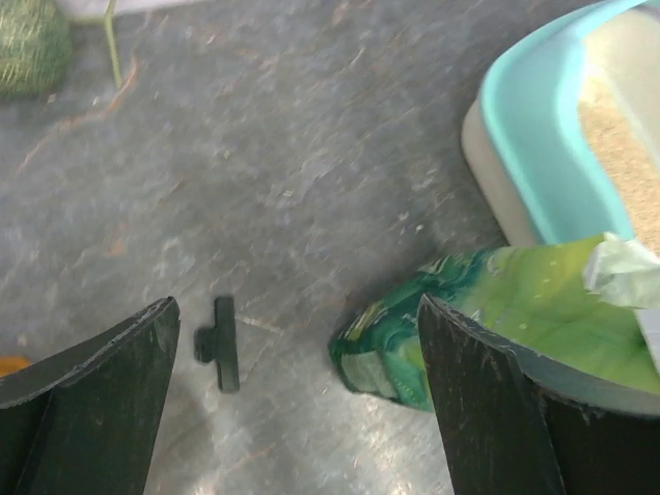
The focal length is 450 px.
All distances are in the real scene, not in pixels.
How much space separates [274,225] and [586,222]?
325 mm

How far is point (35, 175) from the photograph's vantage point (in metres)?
0.457

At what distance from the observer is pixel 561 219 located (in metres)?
0.480

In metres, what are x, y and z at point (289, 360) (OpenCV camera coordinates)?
(-0.046, 0.125, 0.496)

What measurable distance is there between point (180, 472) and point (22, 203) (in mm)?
325

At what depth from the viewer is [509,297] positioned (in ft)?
1.151

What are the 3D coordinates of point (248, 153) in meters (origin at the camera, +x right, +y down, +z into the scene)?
(-0.096, -0.111, 0.520)

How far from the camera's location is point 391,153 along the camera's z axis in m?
0.569

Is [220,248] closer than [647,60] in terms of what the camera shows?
Yes

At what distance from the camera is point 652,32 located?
601mm

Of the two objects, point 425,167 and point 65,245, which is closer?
point 65,245

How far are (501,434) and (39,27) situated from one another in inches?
19.00

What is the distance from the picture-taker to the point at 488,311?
35.0cm

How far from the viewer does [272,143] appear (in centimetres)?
53.0

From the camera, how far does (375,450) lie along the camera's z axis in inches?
19.87

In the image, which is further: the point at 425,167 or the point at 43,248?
the point at 425,167

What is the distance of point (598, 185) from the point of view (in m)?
0.439

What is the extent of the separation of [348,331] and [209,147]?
261mm

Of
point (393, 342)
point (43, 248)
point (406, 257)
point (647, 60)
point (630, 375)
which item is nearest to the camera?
point (630, 375)

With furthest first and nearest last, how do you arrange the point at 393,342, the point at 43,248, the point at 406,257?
the point at 406,257, the point at 43,248, the point at 393,342

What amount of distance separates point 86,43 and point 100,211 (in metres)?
0.196

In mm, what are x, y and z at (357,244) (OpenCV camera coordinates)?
(32, -4, 538)

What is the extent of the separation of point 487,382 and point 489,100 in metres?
0.466
